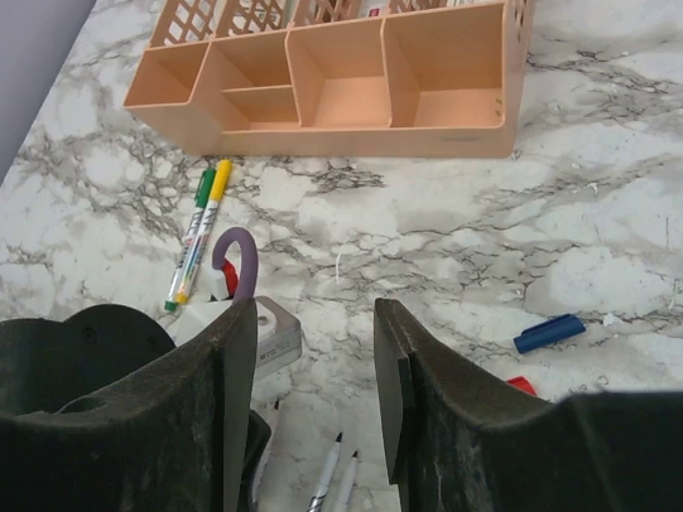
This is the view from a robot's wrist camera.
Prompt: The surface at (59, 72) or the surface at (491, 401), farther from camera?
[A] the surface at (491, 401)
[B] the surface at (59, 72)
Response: [B]

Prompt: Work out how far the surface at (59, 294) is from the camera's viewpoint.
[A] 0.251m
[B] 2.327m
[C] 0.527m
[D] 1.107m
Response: [C]

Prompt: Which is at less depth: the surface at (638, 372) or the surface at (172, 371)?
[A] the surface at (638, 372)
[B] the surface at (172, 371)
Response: [B]

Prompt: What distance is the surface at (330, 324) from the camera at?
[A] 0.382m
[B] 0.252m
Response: [A]

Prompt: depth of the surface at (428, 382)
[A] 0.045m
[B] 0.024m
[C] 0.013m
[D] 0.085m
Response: [D]

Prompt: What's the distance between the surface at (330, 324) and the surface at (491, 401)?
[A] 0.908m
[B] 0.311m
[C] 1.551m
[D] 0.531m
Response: [B]

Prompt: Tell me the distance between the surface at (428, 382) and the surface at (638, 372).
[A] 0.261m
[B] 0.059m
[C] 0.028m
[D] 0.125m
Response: [A]

